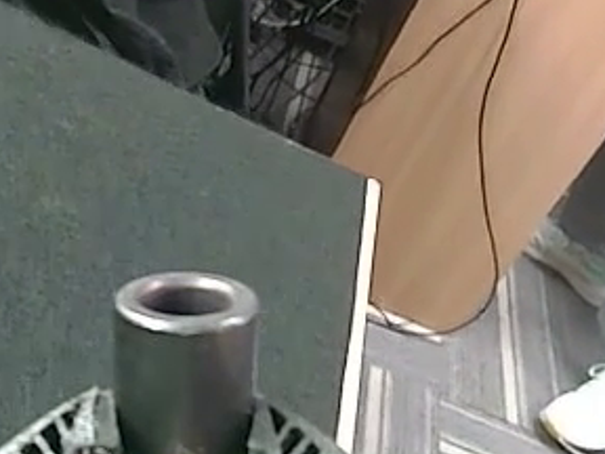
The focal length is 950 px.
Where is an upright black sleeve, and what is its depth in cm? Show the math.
Pixel: (188, 335)
Endpoints: (118, 416), (250, 421)
Apparent size = sqrt((250 - 118)^2 + (421 - 416)^2) = 132 px
Physical size ≈ 1.8 cm
Depth = focal length * physical size / apparent size = 950 * 1.8 / 132 = 13.0 cm
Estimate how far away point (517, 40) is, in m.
1.308
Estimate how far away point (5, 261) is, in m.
0.313
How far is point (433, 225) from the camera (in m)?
1.510
